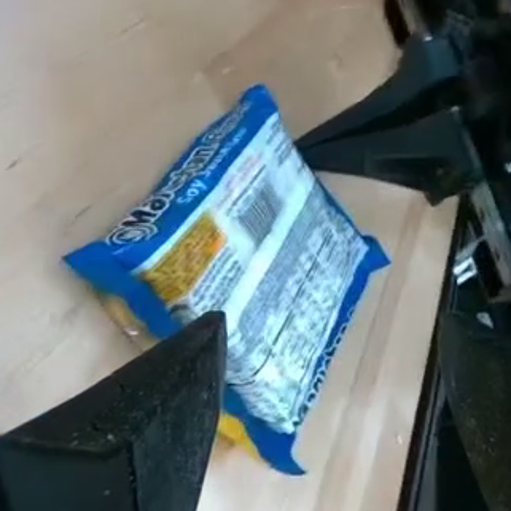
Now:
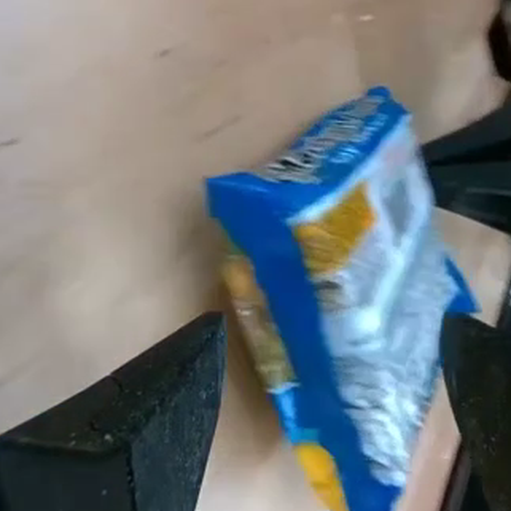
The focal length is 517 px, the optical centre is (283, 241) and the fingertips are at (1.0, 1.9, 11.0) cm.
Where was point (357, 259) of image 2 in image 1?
[203, 282]
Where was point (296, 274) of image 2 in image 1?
[157, 304]
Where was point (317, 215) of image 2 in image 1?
[156, 262]
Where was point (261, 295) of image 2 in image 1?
[140, 320]
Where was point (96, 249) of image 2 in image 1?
out of view
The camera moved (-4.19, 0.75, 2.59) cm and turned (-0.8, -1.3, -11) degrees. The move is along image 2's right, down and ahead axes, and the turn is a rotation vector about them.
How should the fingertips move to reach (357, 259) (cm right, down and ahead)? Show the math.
Match in image 1: (203, 282)
Lens distortion: small
Corrected for the turn = (203, 282) rotated by (0.8, 1.3, 11) degrees = (209, 260)
Shift in x = 209 − 357 = -148 px
Pixels from centre = 209 − 283 = -74 px
Depth = (focal length × move right − pixels from centre × move ahead) / shift = (517 × (-4.19) − (-74) × 2.59) / (-148) = (-2166.23 − (-191.66)) / (-148) = -1974.57 / (-148) = 13.3 cm
Right of the camera = (x − centre x) × depth / focal length = (357 − 283) × 13.3 / 517 = 1.9 cm
Down from the camera = (y − centre y) × depth / focal length = (259 − 241) × 13.3 / 517 = 0.5 cm
Offset = (right, down, depth) − fingertips = (1.9, 0.5, 13.3) − (1.0, 1.9, 11.0) = (0.9, -1.4, 2.3) cm
Would closing now pinch that exact spot? no
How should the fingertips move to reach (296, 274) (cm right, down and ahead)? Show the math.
Match in image 1: (157, 304)
Lens distortion: small
Corrected for the turn = (157, 304) rotated by (0.8, 1.3, 11) degrees = (161, 273)
Shift in x = 161 − 296 = -135 px
Pixels from centre = 161 − 283 = -122 px
Depth = (focal length × move right − pixels from centre × move ahead) / shift = (517 × (-4.19) − (-122) × 2.59) / (-135) = (-2166.23 − (-315.98)) / (-135) = -1850.25 / (-135) = 13.7 cm
Right of the camera = (x − centre x) × depth / focal length = (296 − 283) × 13.7 / 517 = 0.3 cm
Down from the camera = (y − centre y) × depth / focal length = (274 − 241) × 13.7 / 517 = 0.9 cm
Offset = (right, down, depth) − fingertips = (0.3, 0.9, 13.7) − (1.0, 1.9, 11.0) = (-0.7, -1.0, 2.7) cm
Would closing now pinch that exact spot? no
